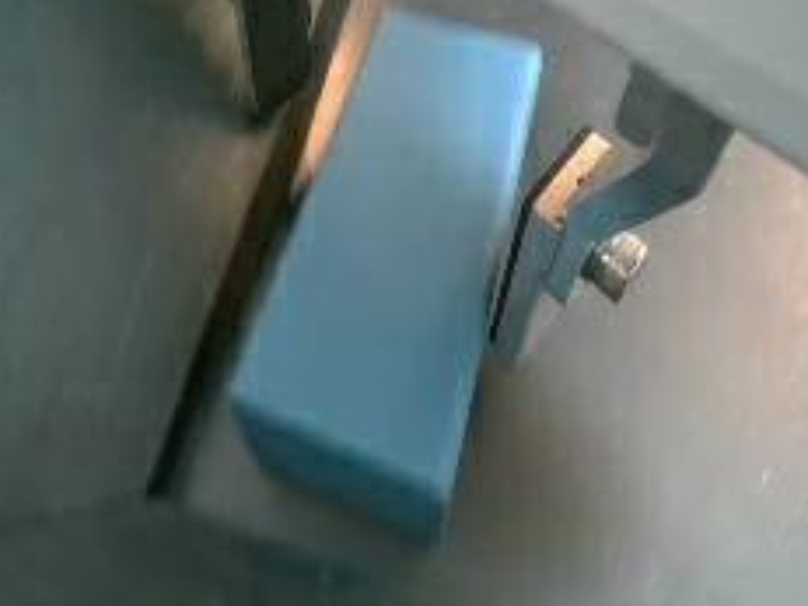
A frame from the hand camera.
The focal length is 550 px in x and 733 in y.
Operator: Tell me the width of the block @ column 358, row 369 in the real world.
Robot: 1.8 in
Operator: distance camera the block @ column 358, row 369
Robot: 4.6 in
